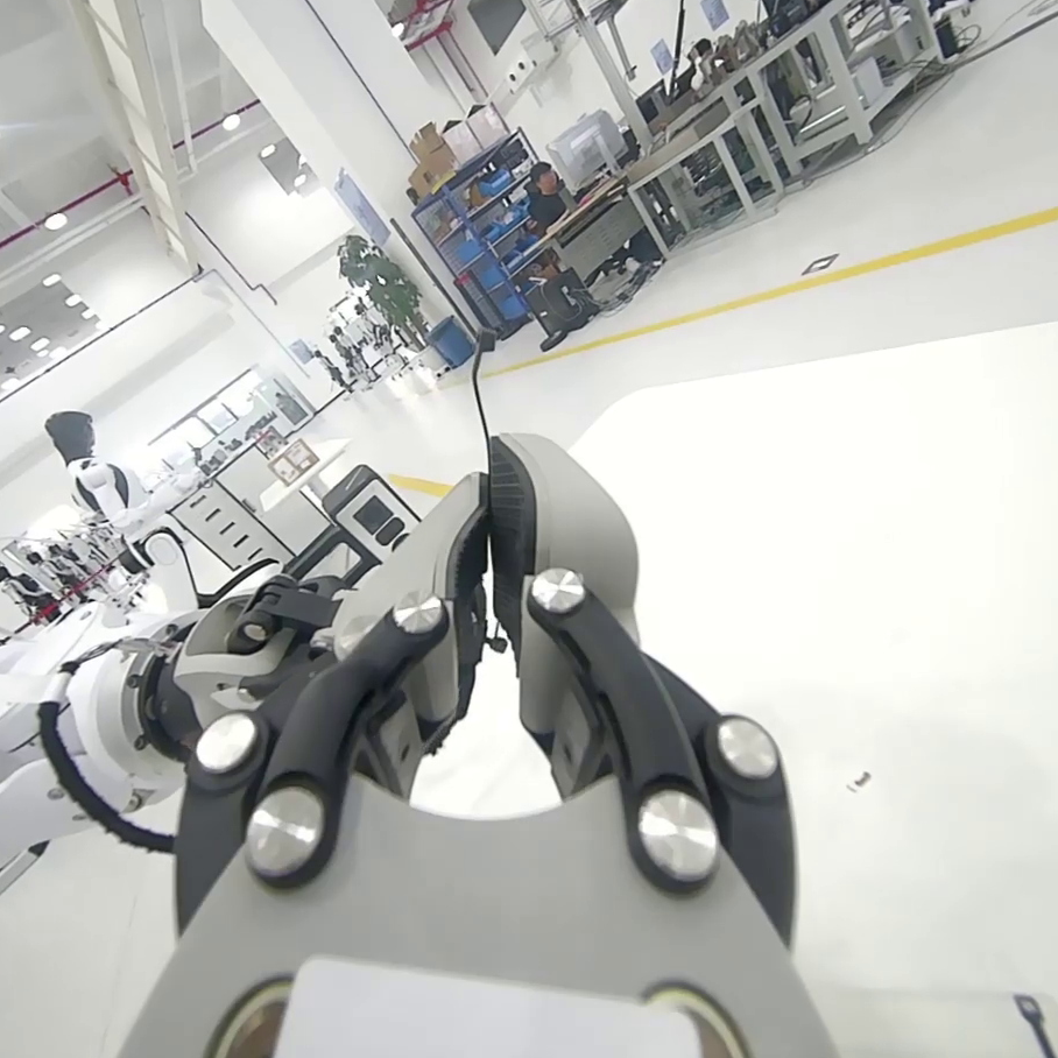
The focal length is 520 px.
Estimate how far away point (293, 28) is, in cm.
399.7
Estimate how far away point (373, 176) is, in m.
4.33
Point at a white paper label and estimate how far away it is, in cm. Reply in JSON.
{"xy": [369, 1041], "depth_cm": 4.4}
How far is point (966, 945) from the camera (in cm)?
18.8
